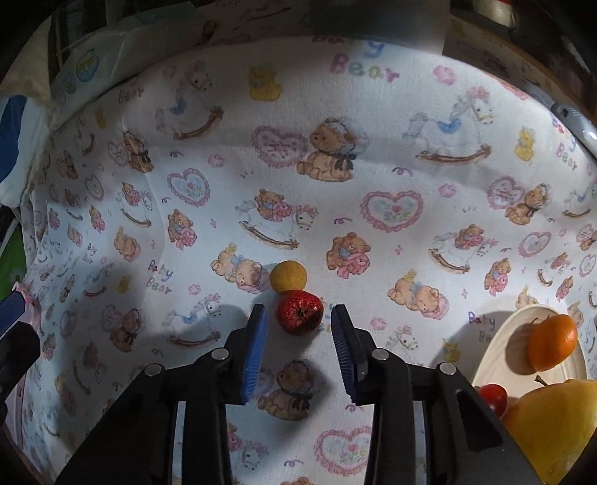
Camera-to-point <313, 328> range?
4.9 inches.

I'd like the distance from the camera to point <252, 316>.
4.2 inches.

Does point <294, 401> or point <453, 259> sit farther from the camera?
Point <453, 259>.

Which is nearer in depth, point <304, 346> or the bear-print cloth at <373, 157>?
The bear-print cloth at <373, 157>.

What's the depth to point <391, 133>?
3.4 inches.

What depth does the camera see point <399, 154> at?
3.7 inches.

